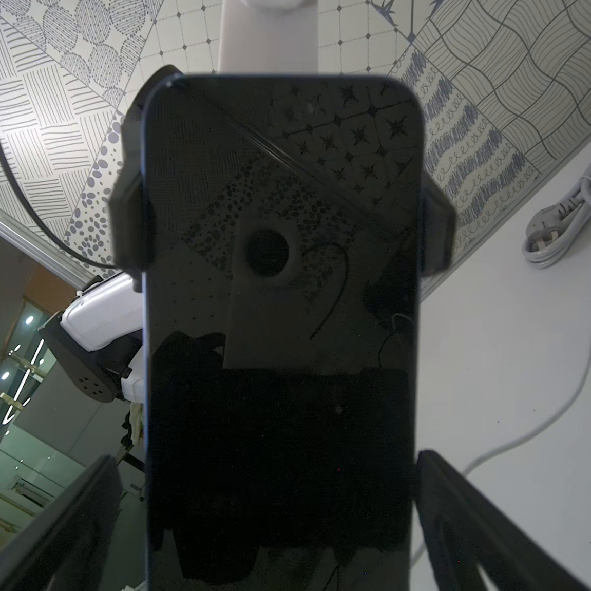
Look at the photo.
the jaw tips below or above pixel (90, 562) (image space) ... Above.
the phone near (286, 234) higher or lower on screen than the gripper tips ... Higher.
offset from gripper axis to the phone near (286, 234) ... Right: 1 centimeter, then up: 6 centimeters.
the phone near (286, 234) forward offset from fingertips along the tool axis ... 2 centimeters.
